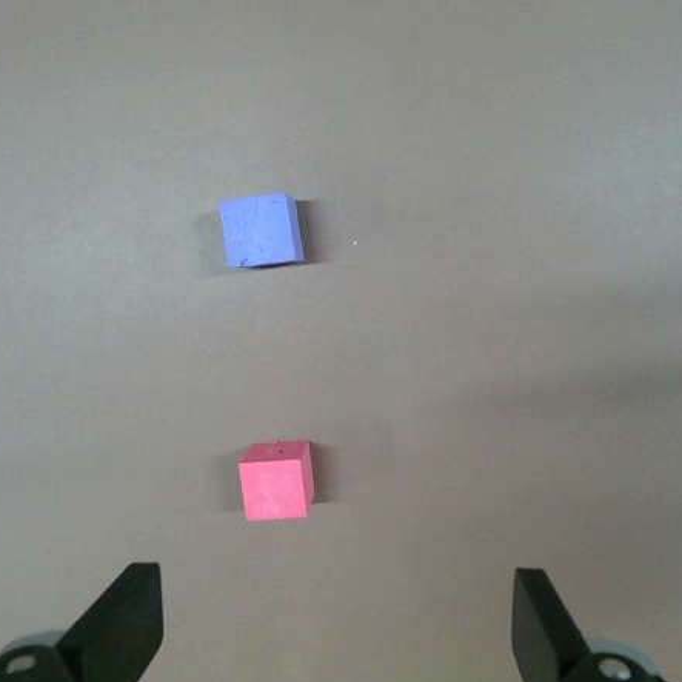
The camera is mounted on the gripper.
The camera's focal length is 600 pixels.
<question>Which has less clearance from the photo's bottom edge, the purple-blue cube located at (260, 231) or the pinkish-red cube located at (276, 482)?
[A] the purple-blue cube [B] the pinkish-red cube</question>
<answer>B</answer>
<question>Which of the pinkish-red cube located at (276, 482) or the purple-blue cube located at (260, 231) leaves more empty space between itself and the bottom of the image?
[A] the purple-blue cube [B] the pinkish-red cube</question>
<answer>A</answer>
<question>To grab the pinkish-red cube located at (276, 482), should the operator jog the gripper to the left or right, as seen in the camera image?
[A] right [B] left</question>
<answer>B</answer>
